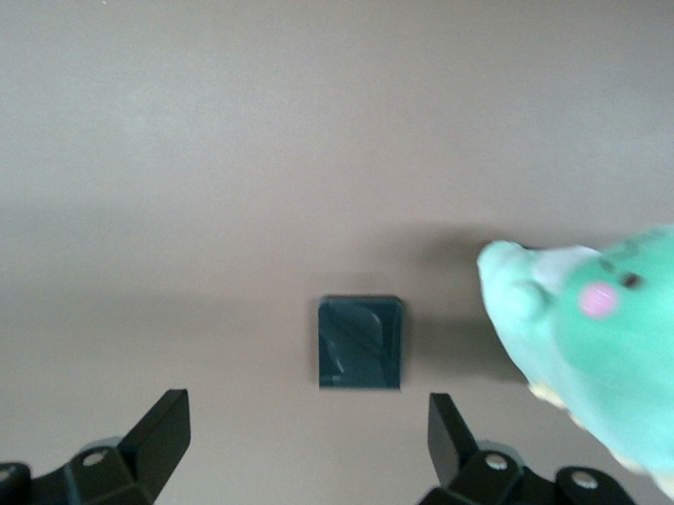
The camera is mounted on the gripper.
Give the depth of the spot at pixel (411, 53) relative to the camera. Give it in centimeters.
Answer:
Roughly 31.2 cm from the viewpoint.
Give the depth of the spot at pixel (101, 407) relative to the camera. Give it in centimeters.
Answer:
Roughly 38.5 cm from the viewpoint.
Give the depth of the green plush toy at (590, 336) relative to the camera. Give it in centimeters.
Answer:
Roughly 19.9 cm from the viewpoint.
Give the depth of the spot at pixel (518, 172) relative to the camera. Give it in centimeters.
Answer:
Roughly 32.6 cm from the viewpoint.
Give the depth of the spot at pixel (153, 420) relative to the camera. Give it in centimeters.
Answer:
Roughly 12.6 cm from the viewpoint.
